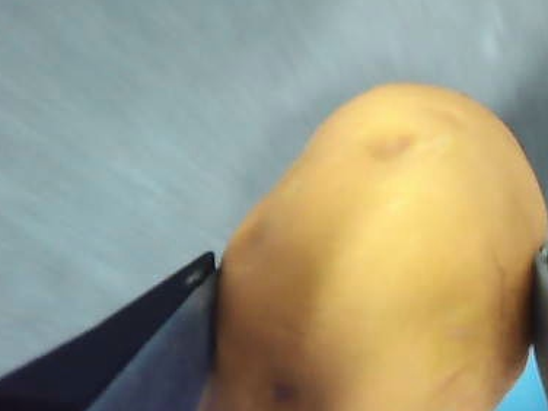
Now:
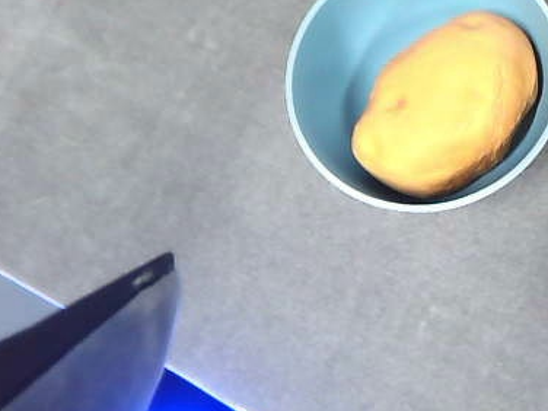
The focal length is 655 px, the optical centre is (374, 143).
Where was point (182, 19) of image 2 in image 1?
[120, 148]
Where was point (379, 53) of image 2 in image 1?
hidden
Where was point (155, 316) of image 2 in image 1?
on the gripper
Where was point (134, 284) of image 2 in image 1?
on the gripper
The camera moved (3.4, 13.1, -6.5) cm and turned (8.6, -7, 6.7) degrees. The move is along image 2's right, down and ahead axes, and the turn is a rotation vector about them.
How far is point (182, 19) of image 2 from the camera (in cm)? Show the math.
Match in image 1: (120, 148)
Lens distortion: small
With the camera's turn undone = (120, 148) rotated by (-8.6, 7, -6.7) degrees = (213, 269)
Shift in y = 269 - 19 = 250 px
Pixels from centre = 269 - 143 = 126 px
Depth = (focal length * move down - pixels from centre * move ahead) / shift = (655 * 13.1 - 126 * (-6.5)) / 250 = (8580.5 - (-819)) / 250 = 9399.5 / 250 = 37.6 cm
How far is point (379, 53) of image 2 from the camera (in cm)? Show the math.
Match in image 1: hidden, so can't triangulate
Estimated depth: about 33.5 cm
